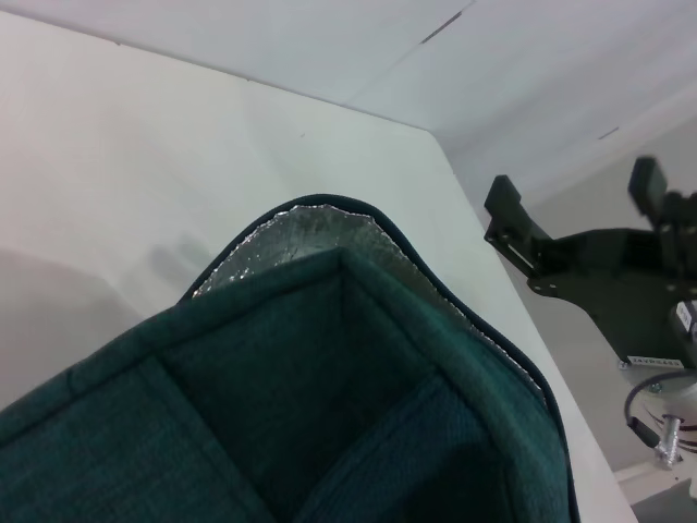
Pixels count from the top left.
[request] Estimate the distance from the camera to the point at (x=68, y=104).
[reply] The camera's distance to the point at (x=68, y=104) comes out to 376 millimeters.
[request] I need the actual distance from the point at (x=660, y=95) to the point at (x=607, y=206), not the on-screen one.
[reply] In the real scene, the point at (x=660, y=95) and the point at (x=607, y=206) are separated by 406 millimeters, point to point.
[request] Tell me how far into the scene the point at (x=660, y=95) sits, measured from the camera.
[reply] The picture puts the point at (x=660, y=95) at a depth of 1071 millimeters.
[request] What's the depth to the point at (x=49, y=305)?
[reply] Seen from the camera, the point at (x=49, y=305) lies at a depth of 306 millimeters.
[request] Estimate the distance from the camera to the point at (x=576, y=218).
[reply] Measured from the camera, the point at (x=576, y=218) is 1478 millimeters away.
